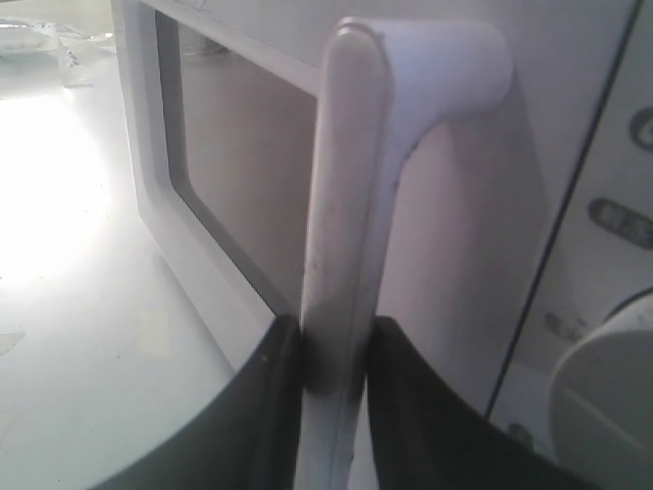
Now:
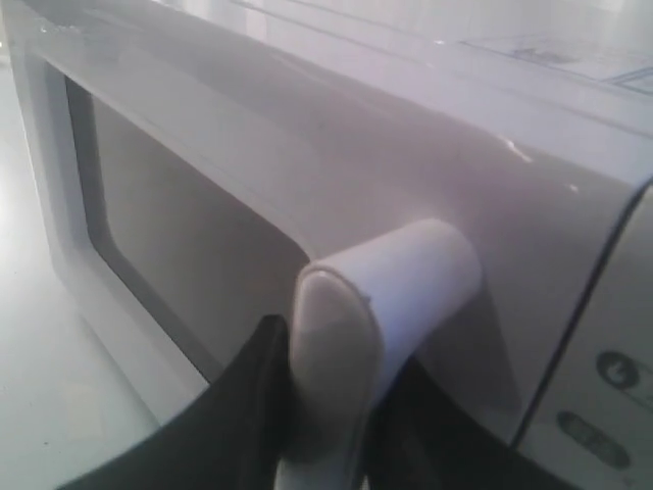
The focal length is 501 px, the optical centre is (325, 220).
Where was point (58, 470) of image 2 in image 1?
[125, 354]
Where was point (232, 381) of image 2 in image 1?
on the gripper
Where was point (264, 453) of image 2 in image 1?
on the gripper
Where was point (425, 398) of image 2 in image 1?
on the gripper
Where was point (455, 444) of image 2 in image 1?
on the gripper
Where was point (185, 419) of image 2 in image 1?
on the gripper
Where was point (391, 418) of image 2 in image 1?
on the gripper
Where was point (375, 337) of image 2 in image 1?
moved
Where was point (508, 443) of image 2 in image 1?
on the gripper
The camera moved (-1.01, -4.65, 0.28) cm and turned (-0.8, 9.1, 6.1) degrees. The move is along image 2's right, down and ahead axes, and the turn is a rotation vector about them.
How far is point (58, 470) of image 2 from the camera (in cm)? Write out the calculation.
In image 1: (125, 354)
Lens distortion: small
Without the rotation = (125, 354) rotated by (0.8, -9.1, -6.1) degrees = (44, 383)
Shift in y = 383 - 470 = -87 px
Pixels from centre = 383 - 220 = 163 px
Depth = (focal length · move down - pixels from centre · move ahead) / shift = (501 · (-4.65) - 163 · 0.28) / (-87) = (-2329.65 - 45.64) / (-87) = -2375.29 / (-87) = 27.3 cm
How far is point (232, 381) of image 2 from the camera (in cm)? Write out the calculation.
In image 1: it moves with the camera, so can't triangulate
Depth ≈ 8.8 cm
